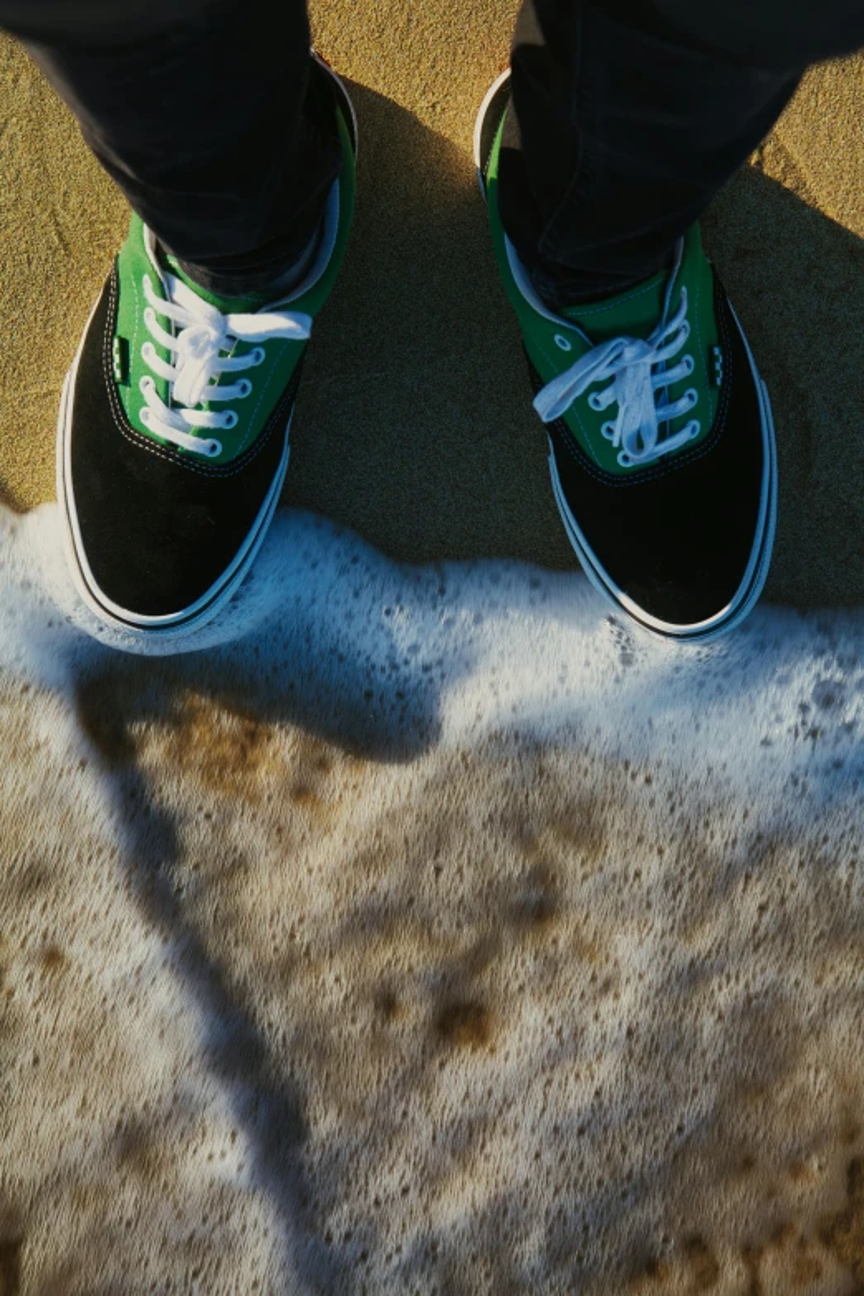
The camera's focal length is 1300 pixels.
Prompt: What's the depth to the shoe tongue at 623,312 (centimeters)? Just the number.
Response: 59.3

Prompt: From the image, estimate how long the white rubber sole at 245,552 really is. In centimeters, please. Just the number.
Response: 29.8

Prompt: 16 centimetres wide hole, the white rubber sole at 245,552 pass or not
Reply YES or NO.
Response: YES

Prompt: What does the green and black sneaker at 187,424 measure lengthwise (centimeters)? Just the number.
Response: 29.1

